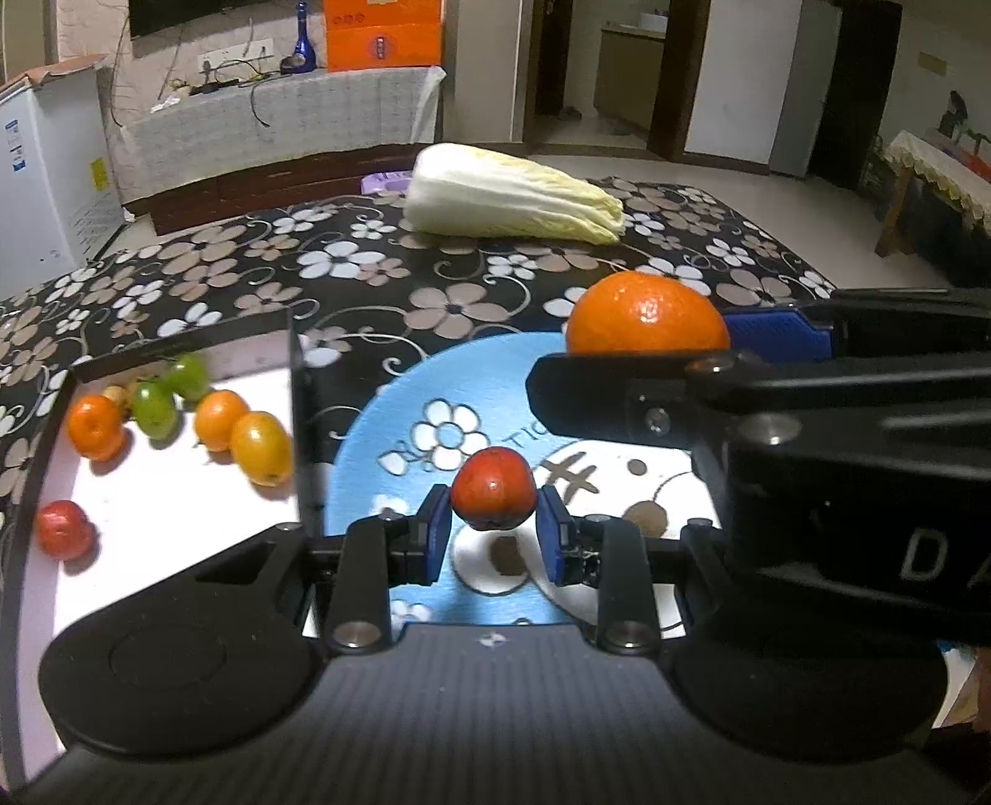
Can you measure the white tray at (179, 496) to the flowered tablecloth at (373, 273)?
23.4 cm.

Can you measure the napa cabbage at (515, 195) to the orange mandarin at (647, 316)?
31.8 cm.

Can you measure the blue flowered plate at (397, 397) to the small red fruit at (493, 496)?
9.8 cm.

